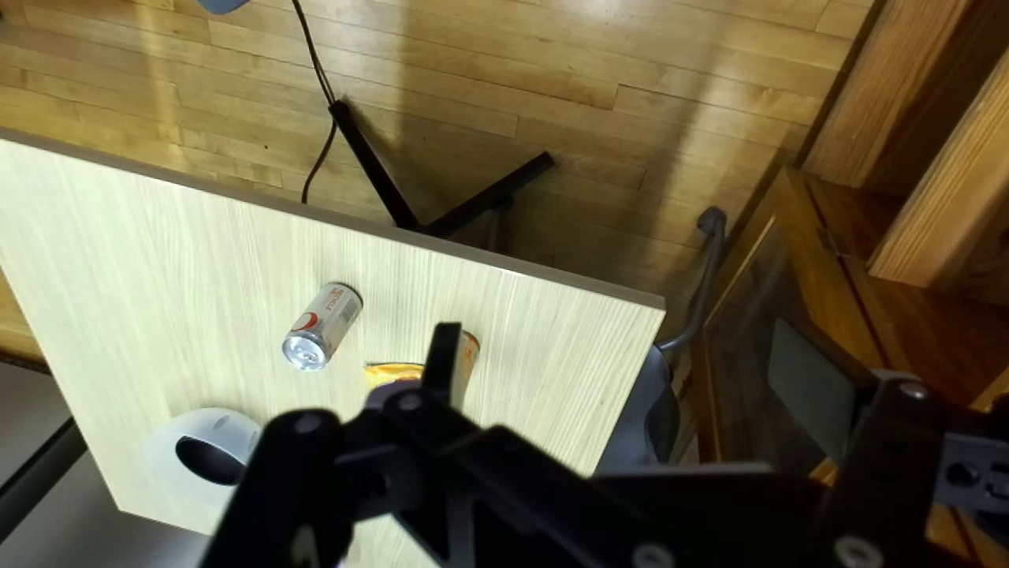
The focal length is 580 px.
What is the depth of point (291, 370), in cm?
83.6
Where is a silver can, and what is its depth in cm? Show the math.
Pixel: (320, 328)
Opposite edges: (295, 366), (348, 287)
Apparent span = √((348 − 295)² + (366 − 287)²) = 95 px
Actual span ≈ 10.8 cm
Distance = focal length × actual span / apparent span = 580 × 10.8 / 95 = 65.9 cm
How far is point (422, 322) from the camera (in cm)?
72.3
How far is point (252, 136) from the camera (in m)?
1.310
